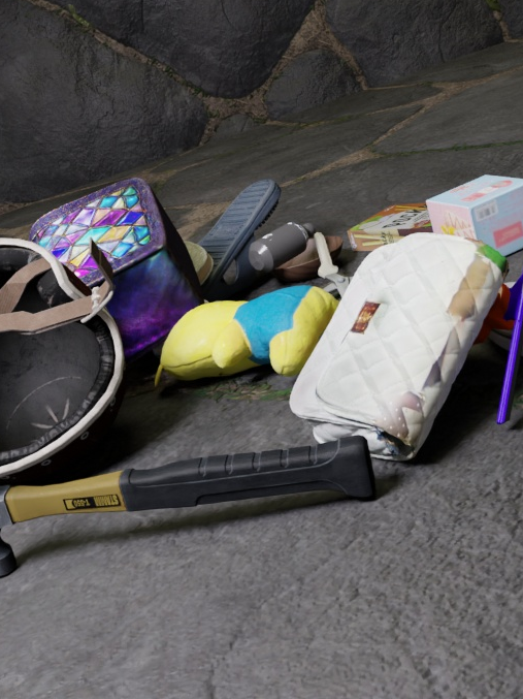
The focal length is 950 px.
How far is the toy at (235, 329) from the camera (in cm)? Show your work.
Opposite edges: (155, 383), (338, 301)
Actual size ≈ 21.9 cm
Size in the image = √((338 − 155)² + (383 − 301)²) = 201 px
Depth = focal length × actual size ÷ size in the image = 950 × 21.9 ÷ 201 = 103.5 cm
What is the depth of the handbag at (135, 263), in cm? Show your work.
Opposite edges: (56, 207), (163, 338)
Actual size ≈ 20.4 cm
Size in the image = √((163 − 56)² + (338 − 207)²) = 169 px
Depth = focal length × actual size ÷ size in the image = 950 × 20.4 ÷ 169 = 114.7 cm
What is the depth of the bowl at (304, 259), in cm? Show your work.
Opposite edges: (284, 283), (338, 236)
Actual size ≈ 10.1 cm
Size in the image = √((338 − 284)² + (283 − 236)²) = 72 px
Depth = focal length × actual size ÷ size in the image = 950 × 10.1 ÷ 72 = 133.3 cm
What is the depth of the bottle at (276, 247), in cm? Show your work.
Opposite edges: (250, 264), (311, 225)
Actual size ≈ 9.8 cm
Size in the image = √((311 − 250)² + (264 − 225)²) = 72 px
Depth = focal length × actual size ÷ size in the image = 950 × 9.8 ÷ 72 = 129.3 cm
